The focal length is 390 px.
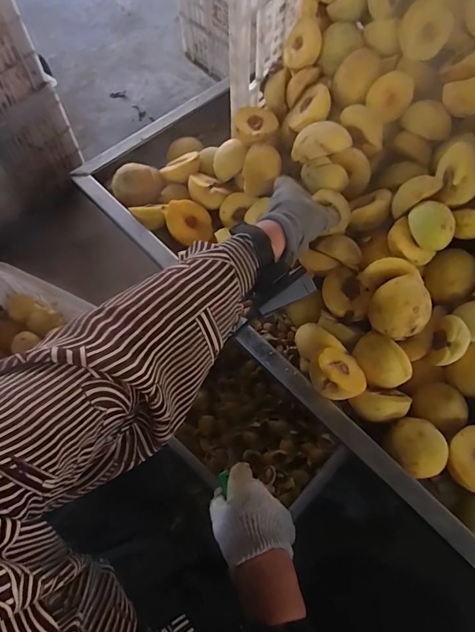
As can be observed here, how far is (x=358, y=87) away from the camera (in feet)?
1.889

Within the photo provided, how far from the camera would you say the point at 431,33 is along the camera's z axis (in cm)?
54.3

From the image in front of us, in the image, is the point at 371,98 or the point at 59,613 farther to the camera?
the point at 371,98

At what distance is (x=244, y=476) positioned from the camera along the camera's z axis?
43.9cm

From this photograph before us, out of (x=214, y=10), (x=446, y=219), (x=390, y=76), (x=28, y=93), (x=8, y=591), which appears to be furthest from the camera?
(x=28, y=93)

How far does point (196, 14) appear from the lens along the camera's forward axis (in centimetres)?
99.1

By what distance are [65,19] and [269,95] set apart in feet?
5.302

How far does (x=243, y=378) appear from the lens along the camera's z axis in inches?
31.96

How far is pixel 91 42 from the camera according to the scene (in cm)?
173.7

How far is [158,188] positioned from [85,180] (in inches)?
4.56

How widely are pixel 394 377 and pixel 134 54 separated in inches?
67.24

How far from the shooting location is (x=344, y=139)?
1.818 ft

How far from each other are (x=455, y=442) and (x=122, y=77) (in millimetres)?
1660

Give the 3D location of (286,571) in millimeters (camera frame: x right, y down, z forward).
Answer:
(49, 254, 362)

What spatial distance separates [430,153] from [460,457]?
1.344 feet

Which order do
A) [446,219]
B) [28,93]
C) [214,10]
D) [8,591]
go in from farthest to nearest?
[28,93] → [214,10] → [446,219] → [8,591]

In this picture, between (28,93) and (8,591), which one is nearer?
(8,591)

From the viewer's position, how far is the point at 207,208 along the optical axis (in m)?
0.653

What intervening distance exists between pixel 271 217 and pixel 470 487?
1.237 feet

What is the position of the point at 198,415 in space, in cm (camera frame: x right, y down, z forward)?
(-7.6, 19.8, 74.0)

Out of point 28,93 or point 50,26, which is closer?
point 28,93

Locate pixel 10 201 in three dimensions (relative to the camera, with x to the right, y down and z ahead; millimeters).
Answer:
(-643, -315, 1138)

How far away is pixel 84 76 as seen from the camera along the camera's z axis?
1.565 metres
